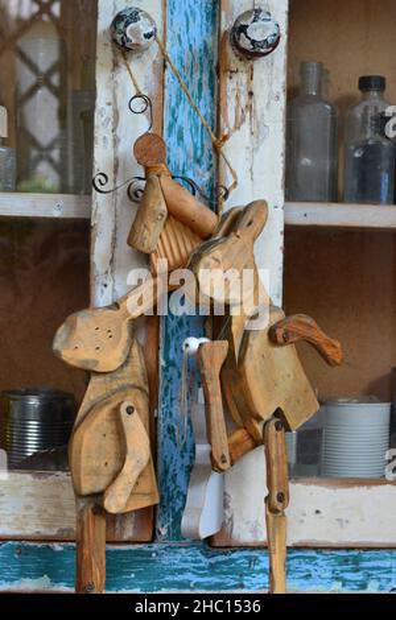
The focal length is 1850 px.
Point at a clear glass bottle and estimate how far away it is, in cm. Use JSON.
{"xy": [312, 141], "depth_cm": 187.7}
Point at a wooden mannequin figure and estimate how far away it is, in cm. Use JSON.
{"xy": [254, 370], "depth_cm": 179.0}
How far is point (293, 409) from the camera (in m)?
1.816
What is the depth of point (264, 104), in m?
1.837
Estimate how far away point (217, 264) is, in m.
1.767
